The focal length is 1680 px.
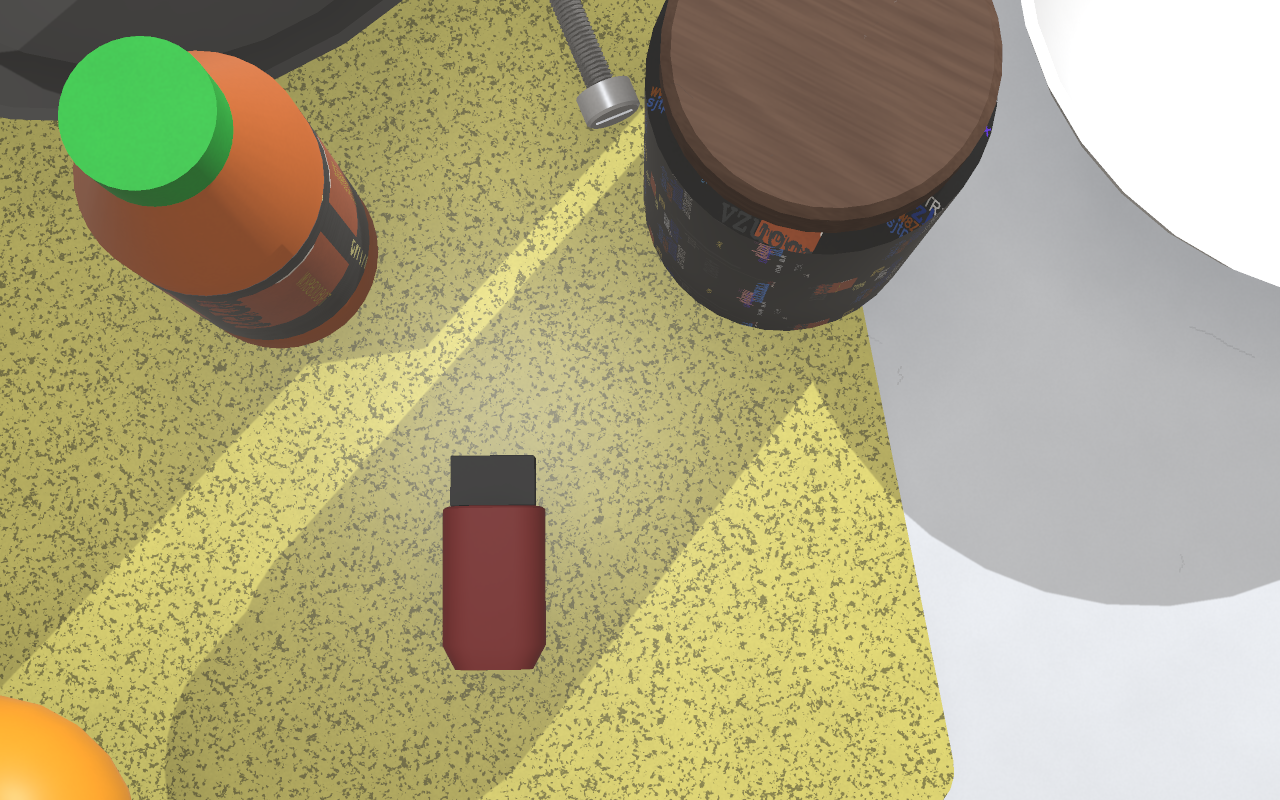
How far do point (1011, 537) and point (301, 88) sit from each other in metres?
0.223

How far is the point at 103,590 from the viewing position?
17.16 inches

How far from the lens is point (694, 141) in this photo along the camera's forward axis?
1.065 feet

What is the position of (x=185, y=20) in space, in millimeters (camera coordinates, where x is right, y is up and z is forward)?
(-121, 101, 450)

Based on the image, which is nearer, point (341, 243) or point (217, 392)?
point (341, 243)

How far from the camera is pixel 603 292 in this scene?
44.5cm

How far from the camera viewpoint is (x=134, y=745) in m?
0.431

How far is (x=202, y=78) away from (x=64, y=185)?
0.148 meters

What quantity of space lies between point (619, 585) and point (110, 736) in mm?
136

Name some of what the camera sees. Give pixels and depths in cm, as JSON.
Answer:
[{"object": "bolt", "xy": [601, 87], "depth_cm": 43.6}, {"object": "plug", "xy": [493, 564], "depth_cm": 42.1}]

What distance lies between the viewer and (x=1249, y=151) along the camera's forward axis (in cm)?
44.6

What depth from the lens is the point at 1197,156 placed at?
444 millimetres

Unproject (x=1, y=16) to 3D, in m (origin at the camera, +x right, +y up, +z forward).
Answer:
(-0.171, 0.102, 0.450)

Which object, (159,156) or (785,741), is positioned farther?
(785,741)

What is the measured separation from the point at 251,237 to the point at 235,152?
21 mm

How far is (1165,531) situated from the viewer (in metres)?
0.439

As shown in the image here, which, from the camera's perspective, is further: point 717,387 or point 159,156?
point 717,387

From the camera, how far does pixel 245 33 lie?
0.449m
